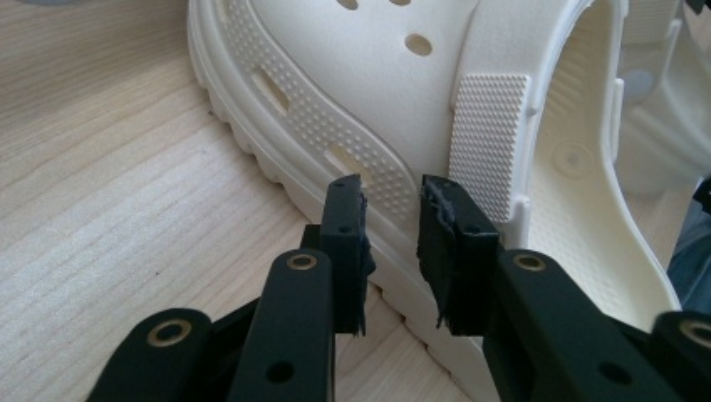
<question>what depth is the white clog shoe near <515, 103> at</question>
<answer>approximately 80 millimeters</answer>
